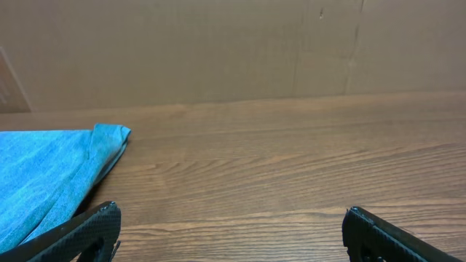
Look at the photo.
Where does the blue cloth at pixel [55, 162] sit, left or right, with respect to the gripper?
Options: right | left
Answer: left
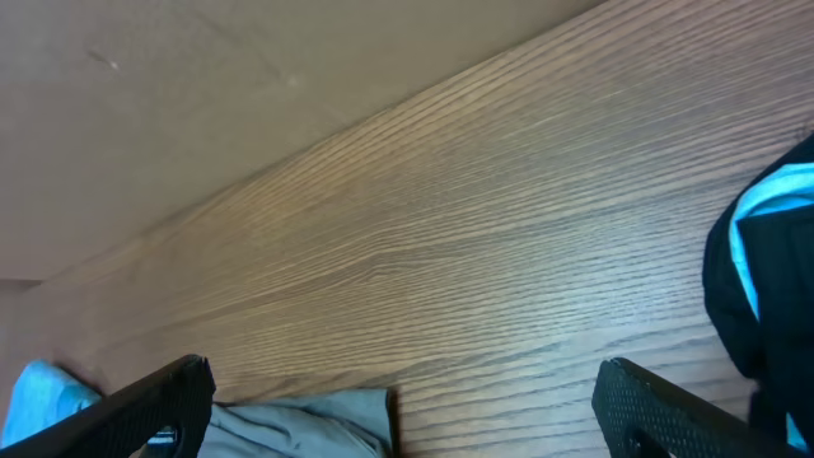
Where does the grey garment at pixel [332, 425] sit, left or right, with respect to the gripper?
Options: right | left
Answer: left
